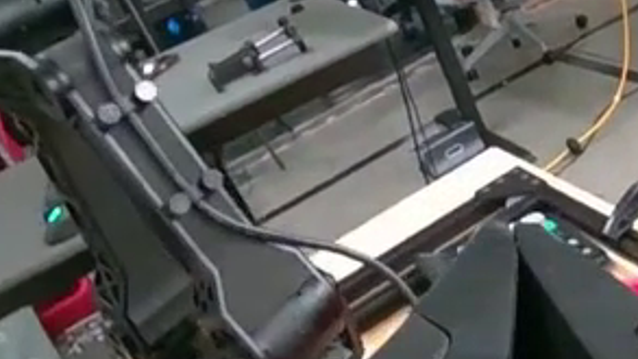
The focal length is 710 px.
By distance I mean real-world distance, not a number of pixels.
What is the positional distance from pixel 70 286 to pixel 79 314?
53.89 inches

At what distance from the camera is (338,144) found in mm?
3466

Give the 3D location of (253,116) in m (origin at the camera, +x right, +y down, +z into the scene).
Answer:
(-0.088, -0.092, 1.040)

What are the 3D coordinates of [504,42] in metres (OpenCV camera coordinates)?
(0.948, -0.703, 3.487)

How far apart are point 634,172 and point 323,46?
1512mm

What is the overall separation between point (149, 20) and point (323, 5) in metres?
2.580

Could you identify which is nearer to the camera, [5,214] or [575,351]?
[575,351]

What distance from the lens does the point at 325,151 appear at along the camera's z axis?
3481mm

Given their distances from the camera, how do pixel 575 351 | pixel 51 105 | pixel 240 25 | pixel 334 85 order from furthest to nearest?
1. pixel 240 25
2. pixel 334 85
3. pixel 51 105
4. pixel 575 351

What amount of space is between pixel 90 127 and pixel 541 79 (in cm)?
294.3

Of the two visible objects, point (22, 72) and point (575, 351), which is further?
point (22, 72)

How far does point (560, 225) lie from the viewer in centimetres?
64.4

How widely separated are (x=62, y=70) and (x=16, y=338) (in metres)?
2.028

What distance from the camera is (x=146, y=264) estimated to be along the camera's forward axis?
0.572m

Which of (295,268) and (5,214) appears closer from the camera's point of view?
(295,268)

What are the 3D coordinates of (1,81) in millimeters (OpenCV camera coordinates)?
(-179, -58, 442)

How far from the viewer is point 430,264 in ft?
2.108

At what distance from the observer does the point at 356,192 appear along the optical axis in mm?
2951

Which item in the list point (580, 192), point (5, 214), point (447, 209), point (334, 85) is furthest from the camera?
point (5, 214)

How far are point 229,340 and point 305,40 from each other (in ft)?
2.646

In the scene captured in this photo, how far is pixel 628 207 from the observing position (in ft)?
1.942

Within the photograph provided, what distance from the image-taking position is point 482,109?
122.35 inches

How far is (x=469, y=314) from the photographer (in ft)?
0.238
